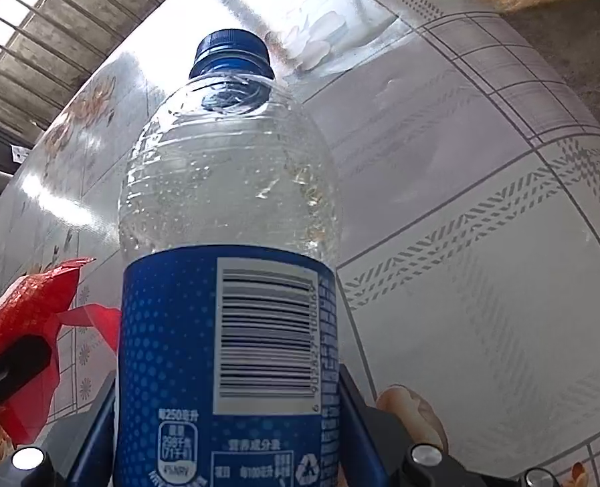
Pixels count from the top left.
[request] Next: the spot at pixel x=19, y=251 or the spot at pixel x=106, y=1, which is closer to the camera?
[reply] the spot at pixel x=19, y=251
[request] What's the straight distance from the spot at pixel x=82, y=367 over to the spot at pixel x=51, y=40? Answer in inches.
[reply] about 93.8 inches
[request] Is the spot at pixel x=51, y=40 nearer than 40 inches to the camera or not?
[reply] nope
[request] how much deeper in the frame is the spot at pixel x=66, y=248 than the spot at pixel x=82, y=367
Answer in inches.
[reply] about 3.1 inches
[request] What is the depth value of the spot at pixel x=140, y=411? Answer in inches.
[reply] about 3.1 inches
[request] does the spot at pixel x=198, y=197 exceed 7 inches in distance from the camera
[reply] nope
